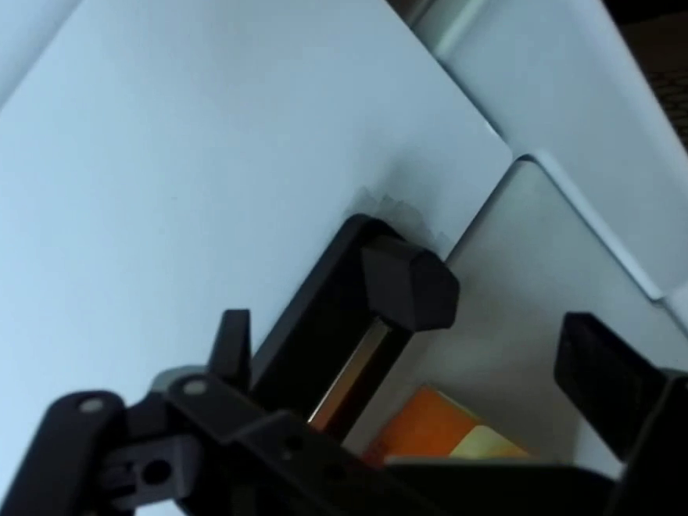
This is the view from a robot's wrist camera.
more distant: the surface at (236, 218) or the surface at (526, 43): The surface at (526, 43).
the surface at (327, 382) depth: 12 inches.
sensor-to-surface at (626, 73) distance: 14 inches.
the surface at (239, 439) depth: 4 inches.
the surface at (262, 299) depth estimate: 11 inches.
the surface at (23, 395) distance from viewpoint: 9 inches.
